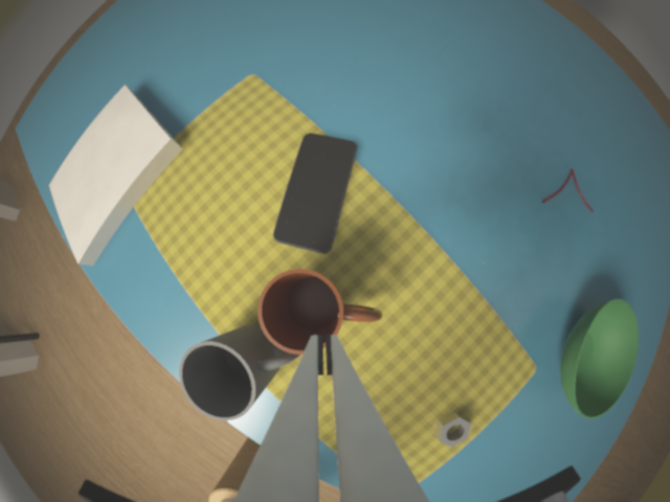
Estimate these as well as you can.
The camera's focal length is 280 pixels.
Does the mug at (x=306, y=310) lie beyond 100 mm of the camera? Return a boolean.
true
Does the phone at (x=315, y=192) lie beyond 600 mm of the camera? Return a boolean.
false
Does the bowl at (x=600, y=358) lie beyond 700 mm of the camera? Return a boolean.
false
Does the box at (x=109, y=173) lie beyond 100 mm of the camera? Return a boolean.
true
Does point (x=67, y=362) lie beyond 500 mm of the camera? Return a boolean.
true
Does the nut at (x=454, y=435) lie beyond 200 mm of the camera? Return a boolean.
true
